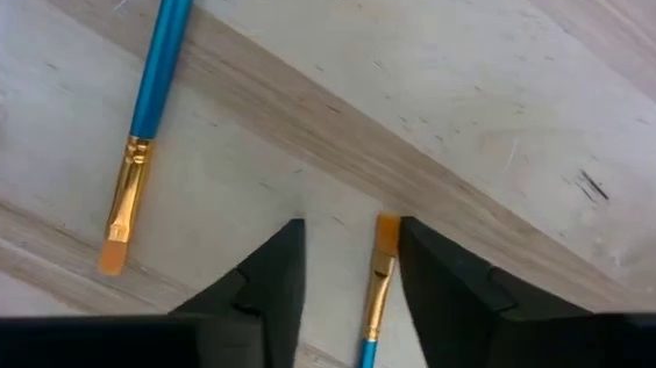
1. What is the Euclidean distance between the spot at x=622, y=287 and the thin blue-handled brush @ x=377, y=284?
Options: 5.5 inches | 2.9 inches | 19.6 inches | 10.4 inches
2.9 inches
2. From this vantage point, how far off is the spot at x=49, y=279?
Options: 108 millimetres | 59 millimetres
108 millimetres
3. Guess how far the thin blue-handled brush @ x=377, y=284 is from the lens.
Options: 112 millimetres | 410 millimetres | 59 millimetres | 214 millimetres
112 millimetres
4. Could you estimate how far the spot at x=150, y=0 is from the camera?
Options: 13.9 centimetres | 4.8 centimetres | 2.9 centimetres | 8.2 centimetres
8.2 centimetres
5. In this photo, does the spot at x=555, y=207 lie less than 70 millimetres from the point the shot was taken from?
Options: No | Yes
No
